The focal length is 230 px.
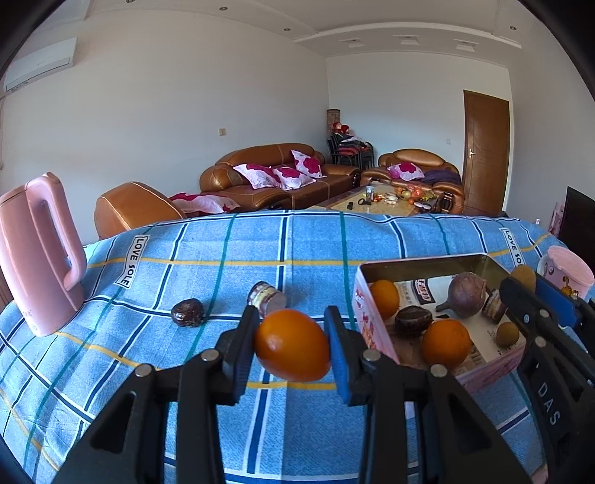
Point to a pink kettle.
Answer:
[37,253]

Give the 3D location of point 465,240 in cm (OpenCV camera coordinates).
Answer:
(26.4, -2.2, 27.1)

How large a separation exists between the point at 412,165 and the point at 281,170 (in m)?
1.964

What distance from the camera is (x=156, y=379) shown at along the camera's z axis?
67 millimetres

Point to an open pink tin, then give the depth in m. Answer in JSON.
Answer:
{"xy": [376, 328], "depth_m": 0.161}

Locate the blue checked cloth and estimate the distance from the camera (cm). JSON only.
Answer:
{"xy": [208, 261], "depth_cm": 28.8}

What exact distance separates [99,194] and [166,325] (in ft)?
6.832

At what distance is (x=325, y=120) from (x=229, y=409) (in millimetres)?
4524

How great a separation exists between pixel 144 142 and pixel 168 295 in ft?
7.113

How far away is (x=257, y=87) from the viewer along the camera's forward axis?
2436 millimetres

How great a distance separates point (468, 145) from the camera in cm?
260.4

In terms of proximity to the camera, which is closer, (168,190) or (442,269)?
(442,269)

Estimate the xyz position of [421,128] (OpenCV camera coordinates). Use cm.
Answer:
(221.5, -214.9, 297.1)

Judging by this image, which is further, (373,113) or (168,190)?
(373,113)

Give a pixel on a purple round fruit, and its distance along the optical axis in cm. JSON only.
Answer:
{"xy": [467, 294], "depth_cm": 17.5}

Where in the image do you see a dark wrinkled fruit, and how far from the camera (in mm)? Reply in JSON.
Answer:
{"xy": [188, 313], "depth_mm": 207}

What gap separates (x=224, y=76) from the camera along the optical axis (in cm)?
202.7

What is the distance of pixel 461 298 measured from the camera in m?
0.180

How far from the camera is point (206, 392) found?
6.2 cm

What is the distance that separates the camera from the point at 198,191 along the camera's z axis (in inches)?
90.36

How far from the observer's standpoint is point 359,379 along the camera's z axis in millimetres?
71

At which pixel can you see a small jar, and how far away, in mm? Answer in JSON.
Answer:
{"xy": [267, 298], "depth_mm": 215}

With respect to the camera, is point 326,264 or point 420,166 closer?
point 326,264
